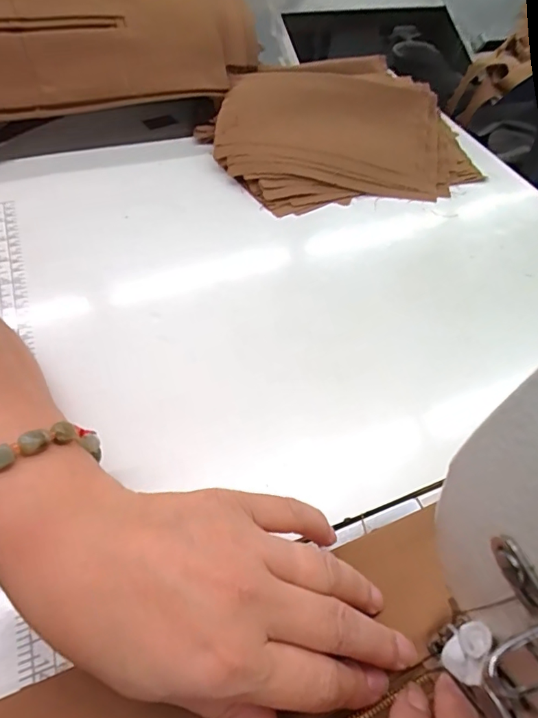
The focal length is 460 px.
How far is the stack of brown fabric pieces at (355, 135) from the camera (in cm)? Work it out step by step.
Endpoints: (195, 139), (440, 114)
Physical size ~ 24.5 cm
Size in the image = sqrt((440 - 195)**2 + (139 - 114)**2) = 246 px
Depth = focal length * physical size / size in the image = 460 * 24.5 / 246 = 45.8 cm
